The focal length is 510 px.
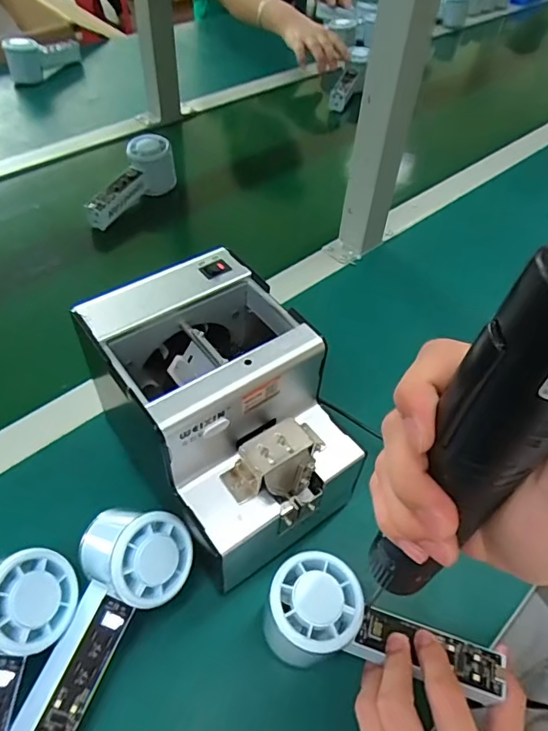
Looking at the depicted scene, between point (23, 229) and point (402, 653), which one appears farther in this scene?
point (23, 229)

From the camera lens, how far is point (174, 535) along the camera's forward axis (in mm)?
341

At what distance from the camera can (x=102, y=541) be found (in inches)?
13.95

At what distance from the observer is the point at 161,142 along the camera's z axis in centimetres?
67.7

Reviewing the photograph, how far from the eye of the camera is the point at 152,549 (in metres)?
0.325

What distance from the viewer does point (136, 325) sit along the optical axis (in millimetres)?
339

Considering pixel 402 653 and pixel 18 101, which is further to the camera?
pixel 18 101

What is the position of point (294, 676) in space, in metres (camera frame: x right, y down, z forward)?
(0.014, 0.208, 0.342)

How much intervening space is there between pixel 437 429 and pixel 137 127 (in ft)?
2.704

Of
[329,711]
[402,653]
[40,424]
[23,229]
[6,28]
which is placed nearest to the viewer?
[402,653]

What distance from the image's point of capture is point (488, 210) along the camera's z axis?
729 mm

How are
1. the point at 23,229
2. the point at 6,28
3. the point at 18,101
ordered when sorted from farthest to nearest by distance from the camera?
1. the point at 6,28
2. the point at 18,101
3. the point at 23,229

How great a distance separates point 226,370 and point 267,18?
0.929m

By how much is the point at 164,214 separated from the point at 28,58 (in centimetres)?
43.6

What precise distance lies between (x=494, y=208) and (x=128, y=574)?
26.63 inches

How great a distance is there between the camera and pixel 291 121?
3.485ft

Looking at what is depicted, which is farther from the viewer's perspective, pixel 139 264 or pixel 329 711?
pixel 139 264

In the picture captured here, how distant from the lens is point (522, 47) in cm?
140.4

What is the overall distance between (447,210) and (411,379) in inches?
23.52

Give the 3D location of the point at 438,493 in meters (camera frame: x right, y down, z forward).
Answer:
(0.064, 0.050, 0.200)

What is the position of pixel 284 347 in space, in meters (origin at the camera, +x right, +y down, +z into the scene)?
(0.007, -0.011, 0.332)

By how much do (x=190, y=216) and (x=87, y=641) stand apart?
655 mm

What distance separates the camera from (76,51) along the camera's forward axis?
997mm
